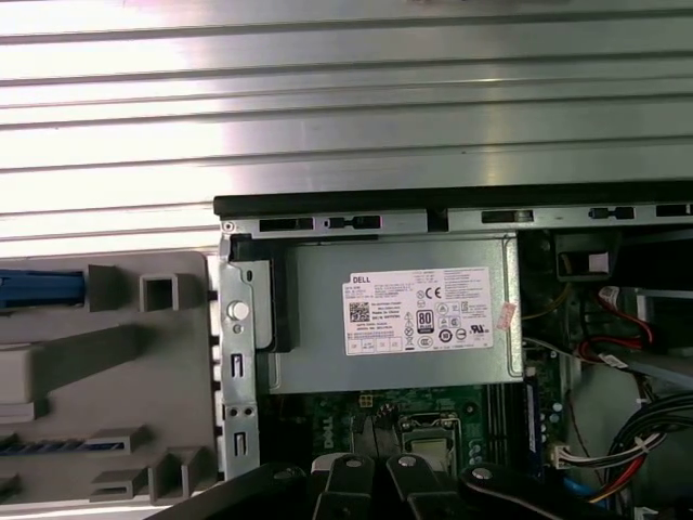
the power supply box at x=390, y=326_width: 0.077 m
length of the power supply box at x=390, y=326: 0.115 m
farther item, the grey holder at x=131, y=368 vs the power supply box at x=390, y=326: The grey holder
